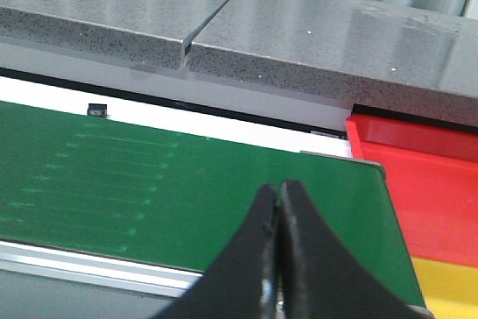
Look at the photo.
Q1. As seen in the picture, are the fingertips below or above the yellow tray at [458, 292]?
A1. Above

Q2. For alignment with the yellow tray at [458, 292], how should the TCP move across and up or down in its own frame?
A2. Right: 13.9 cm, down: 19.4 cm

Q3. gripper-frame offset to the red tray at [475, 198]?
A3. Right: 21.9 cm, down: 20.8 cm, forward: 32.6 cm

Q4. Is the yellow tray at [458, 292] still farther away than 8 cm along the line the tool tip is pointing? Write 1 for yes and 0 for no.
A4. 1

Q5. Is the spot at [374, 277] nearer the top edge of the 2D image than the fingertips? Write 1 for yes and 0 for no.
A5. 0

